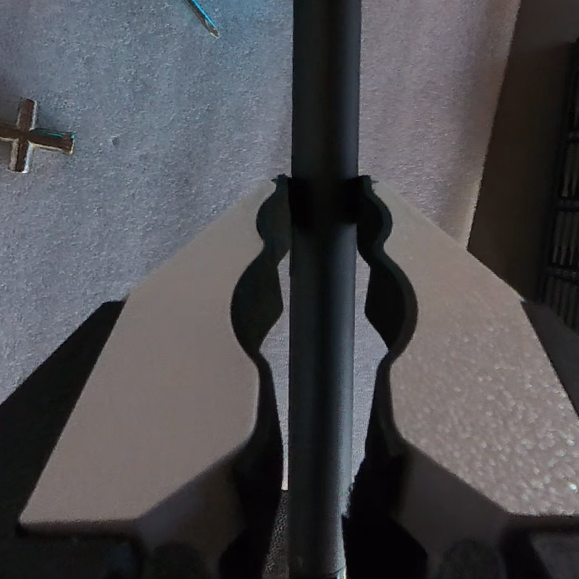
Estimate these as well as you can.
[request] The spot at (37, 504) or the spot at (220, 294), which one's closer?
[reply] The spot at (37, 504)
[request] I'd like the distance from the camera to the spot at (541, 58). Give it in meters.
[reply] Approx. 0.290 meters
[request] Measure how far the spot at (264, 539) and the spot at (208, 83) are from each other. Give it in meters.
[reply] Approx. 0.181 meters
[request] Tell me how far into the scene the spot at (264, 539) sits, measured from the camera. Give it in meters.
[reply] Approx. 0.233 meters
[request] Depth comparison between the spot at (337, 272) and the spot at (208, 83): which is farther?
[reply] The spot at (208, 83)
[request] Find the distance between the spot at (104, 237) and the spot at (220, 294). Give it in meters.
[reply] Approx. 0.151 meters
[request] Work out how far the spot at (104, 237) is from the camera's viewpoint. Give it in meters.
[reply] Approx. 0.234 meters
